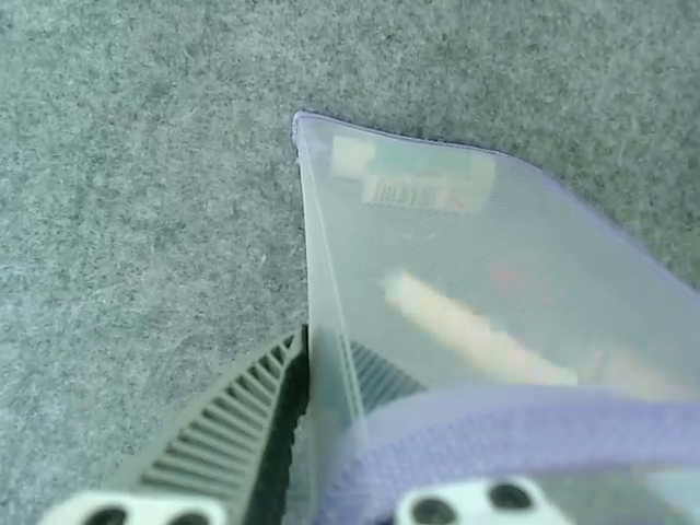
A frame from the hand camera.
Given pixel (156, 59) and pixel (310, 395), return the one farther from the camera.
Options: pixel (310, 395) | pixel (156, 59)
pixel (156, 59)
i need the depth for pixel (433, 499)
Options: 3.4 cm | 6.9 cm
6.9 cm
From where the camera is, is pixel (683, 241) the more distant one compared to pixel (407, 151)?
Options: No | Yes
Yes
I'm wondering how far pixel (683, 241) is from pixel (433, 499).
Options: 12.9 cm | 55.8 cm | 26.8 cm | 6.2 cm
26.8 cm
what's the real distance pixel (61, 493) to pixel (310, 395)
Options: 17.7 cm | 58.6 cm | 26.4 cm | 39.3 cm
17.7 cm
